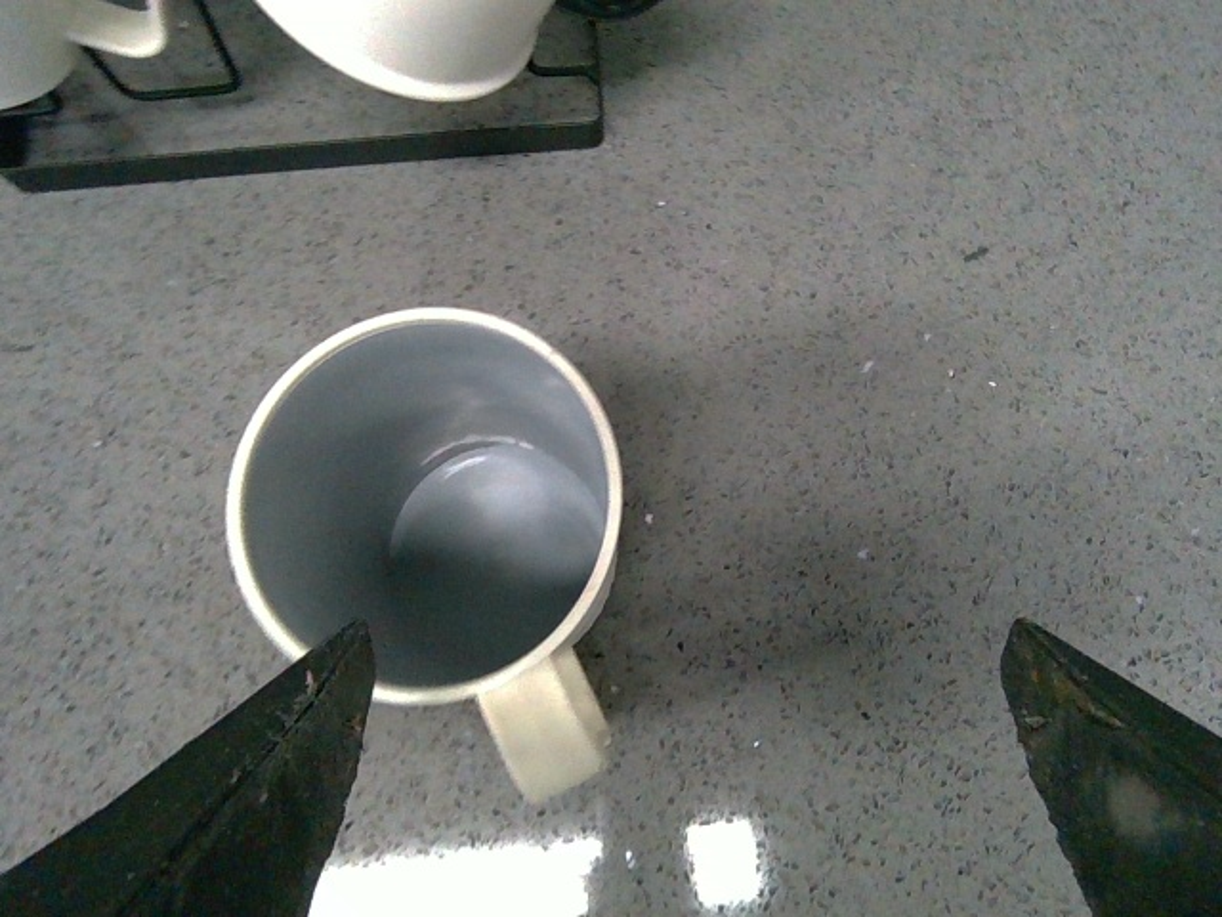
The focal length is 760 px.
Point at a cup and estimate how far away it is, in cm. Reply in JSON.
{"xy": [426, 488], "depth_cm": 25.4}
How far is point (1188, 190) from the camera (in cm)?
28.2
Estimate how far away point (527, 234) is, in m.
0.279
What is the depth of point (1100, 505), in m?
0.251
